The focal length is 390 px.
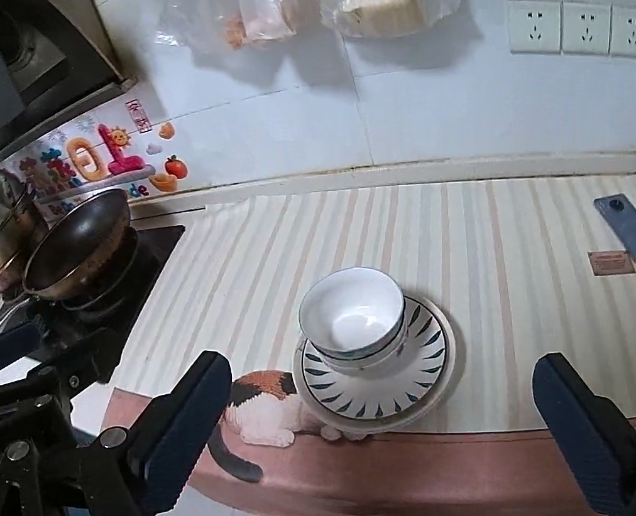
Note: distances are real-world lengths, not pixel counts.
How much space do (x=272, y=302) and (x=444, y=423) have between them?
327 millimetres

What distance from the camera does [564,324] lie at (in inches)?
16.96

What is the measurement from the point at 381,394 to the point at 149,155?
71.3 cm

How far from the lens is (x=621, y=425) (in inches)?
2.51

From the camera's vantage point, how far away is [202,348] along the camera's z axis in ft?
1.943

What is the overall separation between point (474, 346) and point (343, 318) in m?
0.173

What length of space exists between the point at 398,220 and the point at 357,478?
0.429m

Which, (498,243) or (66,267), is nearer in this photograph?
(498,243)

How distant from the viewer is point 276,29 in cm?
44.4

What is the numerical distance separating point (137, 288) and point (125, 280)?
3.3 cm

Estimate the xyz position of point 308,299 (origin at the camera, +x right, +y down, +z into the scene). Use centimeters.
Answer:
(-1.1, 4.7, 44.3)

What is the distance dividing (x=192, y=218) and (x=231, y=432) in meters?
0.531

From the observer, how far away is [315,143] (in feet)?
2.327

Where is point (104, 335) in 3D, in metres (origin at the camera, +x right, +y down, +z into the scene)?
(-0.098, 0.035, 0.154)

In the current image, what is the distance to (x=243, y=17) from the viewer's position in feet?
1.522

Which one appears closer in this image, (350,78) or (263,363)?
(263,363)

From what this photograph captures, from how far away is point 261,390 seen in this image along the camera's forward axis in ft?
1.671

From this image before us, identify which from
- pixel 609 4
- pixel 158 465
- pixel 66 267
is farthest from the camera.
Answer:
pixel 66 267

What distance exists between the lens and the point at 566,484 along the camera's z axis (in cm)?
30.0

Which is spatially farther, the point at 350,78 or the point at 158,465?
the point at 350,78

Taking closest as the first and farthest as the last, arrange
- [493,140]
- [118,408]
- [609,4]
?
1. [609,4]
2. [118,408]
3. [493,140]

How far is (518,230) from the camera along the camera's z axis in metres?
0.561

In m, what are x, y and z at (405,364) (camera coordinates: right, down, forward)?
(0.104, 0.131, 0.454)
